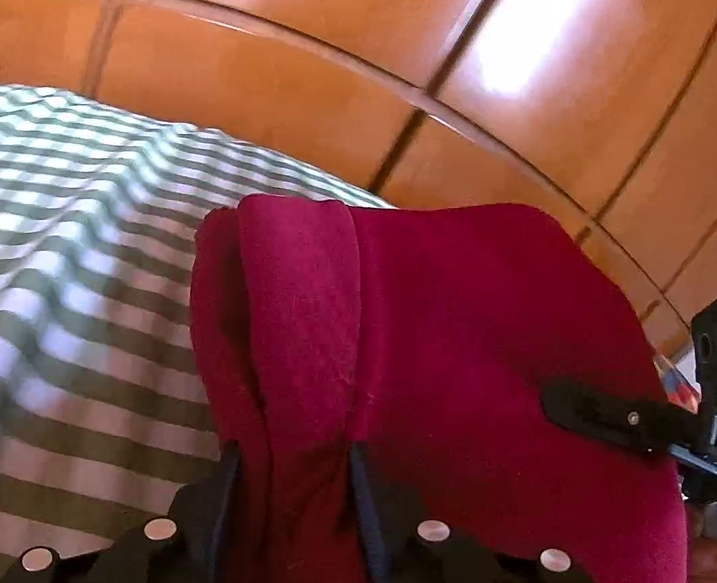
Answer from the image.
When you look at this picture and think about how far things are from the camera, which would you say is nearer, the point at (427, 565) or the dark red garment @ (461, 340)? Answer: The point at (427, 565)
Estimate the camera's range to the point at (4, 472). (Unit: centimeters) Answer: 9 centimeters
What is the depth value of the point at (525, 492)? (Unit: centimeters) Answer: 11 centimeters
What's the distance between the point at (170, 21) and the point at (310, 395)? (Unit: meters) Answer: 0.46 meters
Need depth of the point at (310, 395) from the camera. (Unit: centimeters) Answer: 12 centimeters
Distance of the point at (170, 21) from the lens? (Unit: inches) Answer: 14 inches
